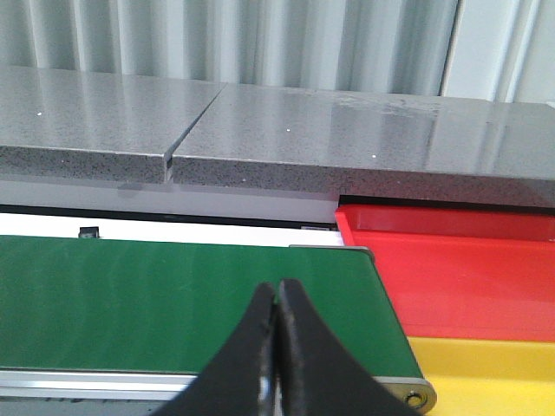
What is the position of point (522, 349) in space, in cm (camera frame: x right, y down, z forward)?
(19.8, 12.1, 34.4)

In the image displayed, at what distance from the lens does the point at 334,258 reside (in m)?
0.376

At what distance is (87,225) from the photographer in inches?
21.48

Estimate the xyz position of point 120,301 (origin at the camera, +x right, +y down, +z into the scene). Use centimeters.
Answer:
(-11.1, 7.4, 30.7)

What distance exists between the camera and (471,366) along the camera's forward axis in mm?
345

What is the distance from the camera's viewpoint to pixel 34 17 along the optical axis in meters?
1.055

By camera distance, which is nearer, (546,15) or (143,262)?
(143,262)

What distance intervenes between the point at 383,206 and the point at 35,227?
1.459 ft

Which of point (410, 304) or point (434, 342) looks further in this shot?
point (410, 304)

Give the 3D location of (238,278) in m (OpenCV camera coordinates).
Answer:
(-0.029, 0.065, 0.341)

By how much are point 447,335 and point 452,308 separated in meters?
0.095

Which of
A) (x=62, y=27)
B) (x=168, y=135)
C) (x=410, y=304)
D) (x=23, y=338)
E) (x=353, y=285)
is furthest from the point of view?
(x=62, y=27)

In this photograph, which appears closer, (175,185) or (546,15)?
(175,185)

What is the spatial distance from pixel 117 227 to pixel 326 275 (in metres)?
0.316

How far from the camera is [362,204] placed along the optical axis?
56.3 cm

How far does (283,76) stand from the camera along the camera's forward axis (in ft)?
3.586

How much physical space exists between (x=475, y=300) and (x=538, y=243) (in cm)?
19.2

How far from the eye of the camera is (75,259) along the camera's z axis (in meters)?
0.352

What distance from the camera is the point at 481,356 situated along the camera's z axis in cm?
34.4

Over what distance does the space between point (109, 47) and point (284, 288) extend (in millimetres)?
1162

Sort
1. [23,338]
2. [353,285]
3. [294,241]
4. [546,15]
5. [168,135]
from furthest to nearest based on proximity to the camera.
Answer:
1. [546,15]
2. [168,135]
3. [294,241]
4. [353,285]
5. [23,338]

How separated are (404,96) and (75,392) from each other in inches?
38.02

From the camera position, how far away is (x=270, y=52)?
1.063m
